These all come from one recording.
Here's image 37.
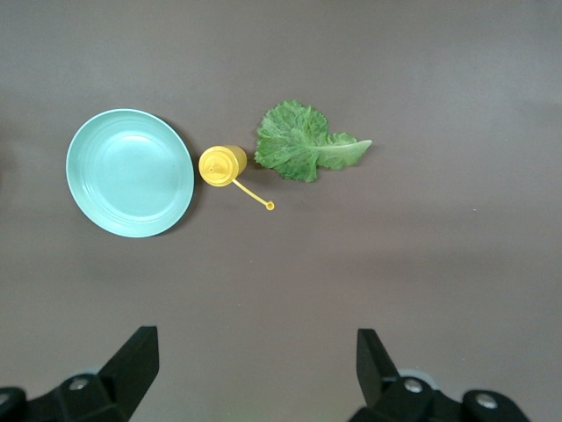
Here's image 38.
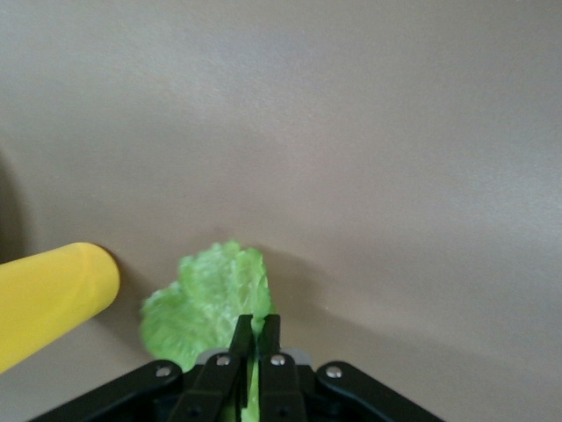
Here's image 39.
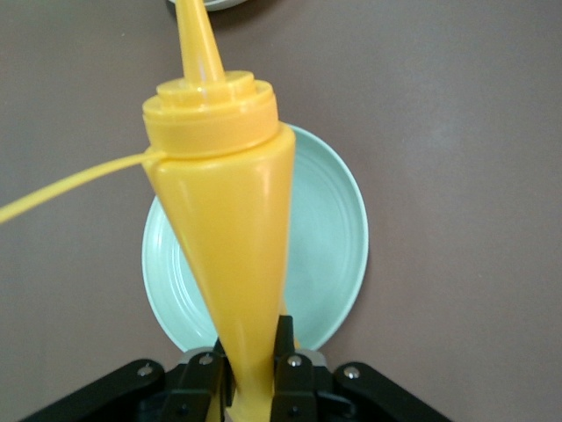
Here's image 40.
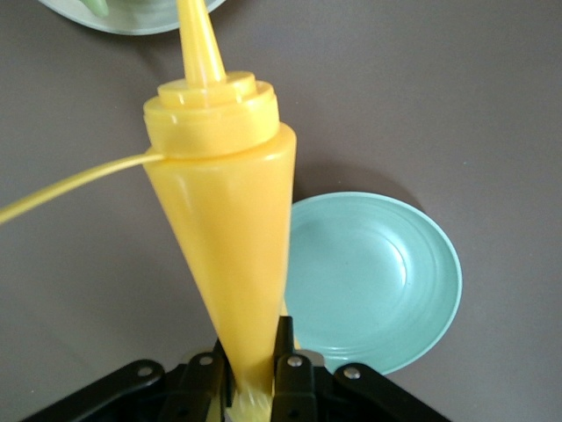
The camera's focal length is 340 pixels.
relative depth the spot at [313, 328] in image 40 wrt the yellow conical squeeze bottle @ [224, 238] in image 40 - 24cm.
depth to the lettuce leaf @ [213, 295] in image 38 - 19cm.
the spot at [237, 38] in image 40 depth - 24cm.
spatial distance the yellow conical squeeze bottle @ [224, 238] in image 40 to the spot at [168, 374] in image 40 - 6cm.
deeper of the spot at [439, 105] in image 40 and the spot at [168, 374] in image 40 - The spot at [439, 105] in image 40.
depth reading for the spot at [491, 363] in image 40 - 35cm.
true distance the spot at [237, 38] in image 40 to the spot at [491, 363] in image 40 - 39cm.
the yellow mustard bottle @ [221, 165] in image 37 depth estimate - 39cm.
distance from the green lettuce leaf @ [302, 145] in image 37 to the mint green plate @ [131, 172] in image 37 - 28cm.
